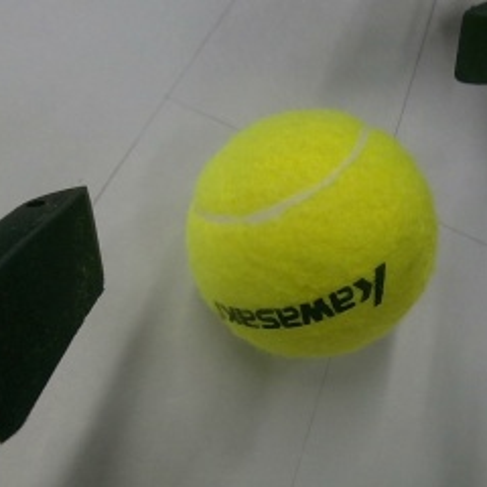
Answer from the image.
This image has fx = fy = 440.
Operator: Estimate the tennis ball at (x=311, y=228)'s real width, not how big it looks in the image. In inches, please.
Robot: 2.4in
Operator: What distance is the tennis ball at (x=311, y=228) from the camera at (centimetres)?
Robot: 9.3cm
